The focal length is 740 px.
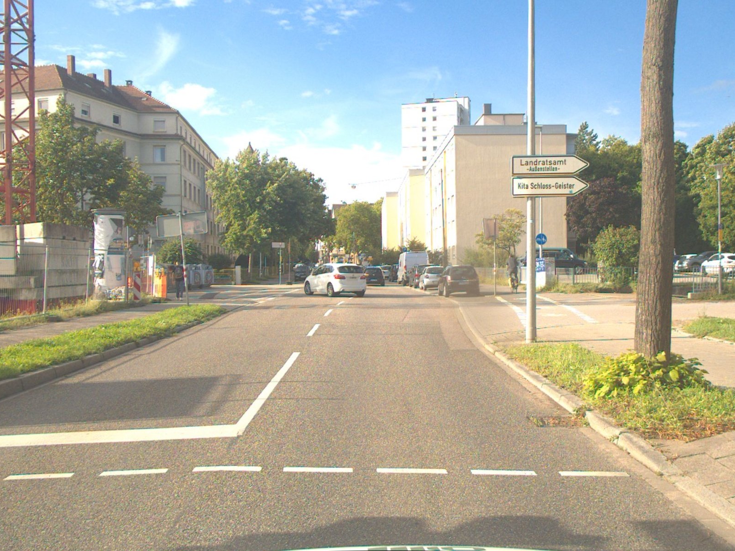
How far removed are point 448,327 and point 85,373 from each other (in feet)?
27.8

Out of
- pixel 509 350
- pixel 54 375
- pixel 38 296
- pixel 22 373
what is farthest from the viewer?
pixel 38 296

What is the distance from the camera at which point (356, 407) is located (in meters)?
8.29

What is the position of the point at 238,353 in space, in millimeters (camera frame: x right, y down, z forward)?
(-2363, 1366, 13694)

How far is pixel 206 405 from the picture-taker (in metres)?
8.47

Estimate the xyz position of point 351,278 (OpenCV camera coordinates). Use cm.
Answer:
(-74, 14, 3536)

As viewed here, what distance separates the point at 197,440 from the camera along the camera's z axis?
670 cm

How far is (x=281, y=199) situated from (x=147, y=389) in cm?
5314

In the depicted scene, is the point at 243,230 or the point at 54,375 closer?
the point at 54,375

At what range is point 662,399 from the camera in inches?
280

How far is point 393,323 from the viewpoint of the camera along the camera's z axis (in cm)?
1865

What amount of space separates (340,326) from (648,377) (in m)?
11.5

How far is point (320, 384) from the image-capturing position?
9.78 m

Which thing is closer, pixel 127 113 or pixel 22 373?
pixel 22 373

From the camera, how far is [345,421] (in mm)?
7448

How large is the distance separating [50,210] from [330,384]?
3052cm

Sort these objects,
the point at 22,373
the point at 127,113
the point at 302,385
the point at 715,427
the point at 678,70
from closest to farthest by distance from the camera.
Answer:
the point at 715,427 < the point at 678,70 < the point at 302,385 < the point at 22,373 < the point at 127,113

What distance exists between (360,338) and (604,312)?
28.0 ft

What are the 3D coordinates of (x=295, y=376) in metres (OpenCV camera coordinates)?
(-1.00, 1.35, 10.42)

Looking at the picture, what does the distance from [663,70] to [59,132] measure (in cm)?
3552

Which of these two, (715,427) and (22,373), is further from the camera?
(22,373)

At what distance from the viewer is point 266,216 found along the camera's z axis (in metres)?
62.2

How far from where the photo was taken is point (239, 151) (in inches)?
2456
